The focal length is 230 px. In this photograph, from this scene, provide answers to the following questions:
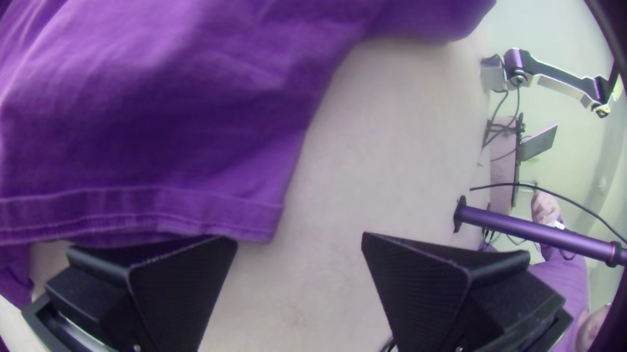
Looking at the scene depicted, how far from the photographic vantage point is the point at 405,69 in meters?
0.173

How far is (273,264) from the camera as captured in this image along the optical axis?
132 millimetres

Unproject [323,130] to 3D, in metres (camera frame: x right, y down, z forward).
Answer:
(0.016, -0.031, 0.136)

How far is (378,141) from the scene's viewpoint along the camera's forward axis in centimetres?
16.3

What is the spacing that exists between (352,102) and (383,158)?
0.176ft

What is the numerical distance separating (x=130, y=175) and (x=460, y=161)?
370 mm

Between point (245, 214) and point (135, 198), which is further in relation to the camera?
point (245, 214)

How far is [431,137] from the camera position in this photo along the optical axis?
0.210m

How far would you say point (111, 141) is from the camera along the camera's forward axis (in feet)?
0.229

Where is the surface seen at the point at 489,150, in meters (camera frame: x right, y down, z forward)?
(0.472, -0.074, 0.402)

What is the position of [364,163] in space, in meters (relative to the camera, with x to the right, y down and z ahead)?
(0.048, -0.012, 0.159)

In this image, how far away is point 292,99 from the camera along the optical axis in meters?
0.108

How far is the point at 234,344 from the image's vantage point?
4.94 inches

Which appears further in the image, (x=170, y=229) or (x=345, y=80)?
(x=345, y=80)

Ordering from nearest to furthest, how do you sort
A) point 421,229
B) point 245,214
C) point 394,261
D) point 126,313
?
point 126,313
point 394,261
point 245,214
point 421,229

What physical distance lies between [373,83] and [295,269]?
145mm

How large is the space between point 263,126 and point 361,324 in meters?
0.222

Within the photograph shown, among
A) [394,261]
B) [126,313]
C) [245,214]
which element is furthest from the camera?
[245,214]

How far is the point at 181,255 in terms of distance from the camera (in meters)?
0.060

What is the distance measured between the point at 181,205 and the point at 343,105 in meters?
0.114

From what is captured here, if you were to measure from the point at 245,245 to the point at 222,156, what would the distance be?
0.052 meters

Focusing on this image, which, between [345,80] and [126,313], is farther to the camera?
[345,80]

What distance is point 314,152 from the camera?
5.31 inches
